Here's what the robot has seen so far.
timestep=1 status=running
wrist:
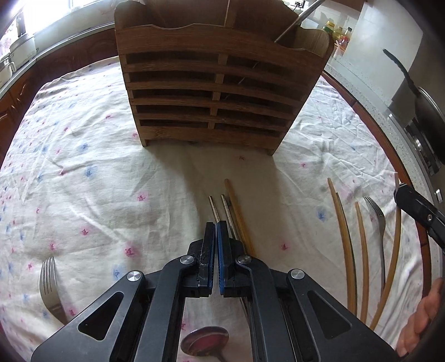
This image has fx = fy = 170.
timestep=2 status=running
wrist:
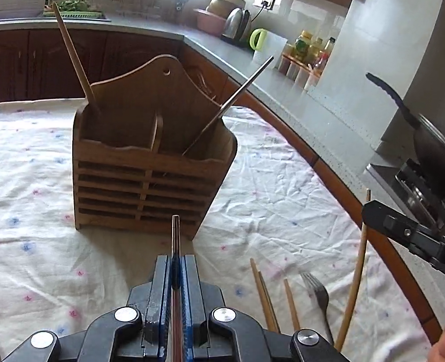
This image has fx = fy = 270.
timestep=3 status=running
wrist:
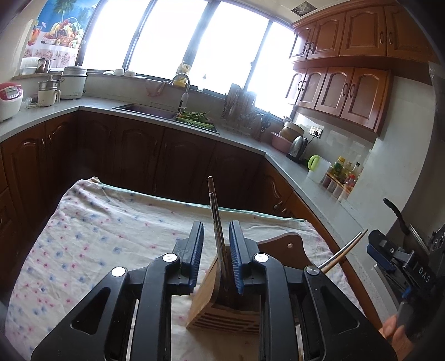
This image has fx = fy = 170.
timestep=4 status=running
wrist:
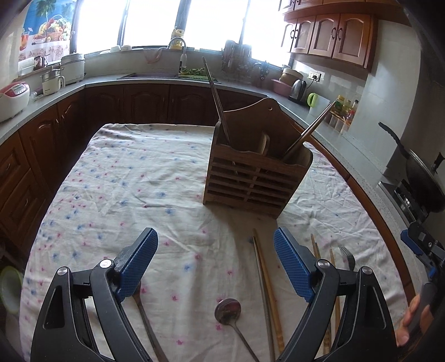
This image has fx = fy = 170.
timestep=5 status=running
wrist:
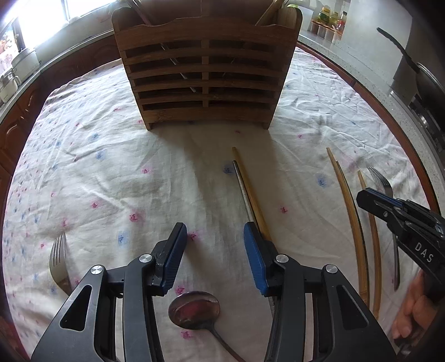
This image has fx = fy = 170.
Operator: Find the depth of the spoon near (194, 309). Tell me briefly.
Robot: Approximately 8.4cm.
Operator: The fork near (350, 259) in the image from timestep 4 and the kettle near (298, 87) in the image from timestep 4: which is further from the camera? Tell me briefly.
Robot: The kettle sits farther back.
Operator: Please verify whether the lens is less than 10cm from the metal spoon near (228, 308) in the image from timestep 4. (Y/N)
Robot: N
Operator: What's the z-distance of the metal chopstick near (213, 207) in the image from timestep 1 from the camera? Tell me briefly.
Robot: Around 13.9cm.
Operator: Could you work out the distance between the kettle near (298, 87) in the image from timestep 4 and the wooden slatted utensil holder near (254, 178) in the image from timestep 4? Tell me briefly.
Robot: Best guess: 138.2cm.
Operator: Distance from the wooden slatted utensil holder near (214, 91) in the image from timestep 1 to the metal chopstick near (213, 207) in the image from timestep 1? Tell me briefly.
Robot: ~9.0cm
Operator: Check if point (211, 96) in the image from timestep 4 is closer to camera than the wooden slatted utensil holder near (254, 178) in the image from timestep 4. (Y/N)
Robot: N
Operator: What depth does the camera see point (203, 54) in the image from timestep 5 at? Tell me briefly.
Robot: 10.9cm or so.
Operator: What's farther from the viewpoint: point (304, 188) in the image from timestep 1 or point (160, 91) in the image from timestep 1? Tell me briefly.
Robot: Point (304, 188) in the image from timestep 1, it's more distant.
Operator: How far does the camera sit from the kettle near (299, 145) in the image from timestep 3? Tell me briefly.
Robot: I'd estimate 126.9cm.
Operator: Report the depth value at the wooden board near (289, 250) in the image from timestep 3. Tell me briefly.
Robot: Roughly 17.7cm.
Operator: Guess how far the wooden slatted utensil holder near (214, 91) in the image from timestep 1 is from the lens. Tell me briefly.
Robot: Roughly 11.5cm from the viewpoint.
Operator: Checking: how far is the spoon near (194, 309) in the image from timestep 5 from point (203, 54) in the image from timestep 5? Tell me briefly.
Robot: approx 18.2cm
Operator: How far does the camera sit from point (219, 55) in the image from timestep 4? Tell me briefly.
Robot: Around 133.5cm.
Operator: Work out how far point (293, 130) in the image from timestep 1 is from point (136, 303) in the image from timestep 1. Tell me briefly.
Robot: Estimated: 24.2cm.
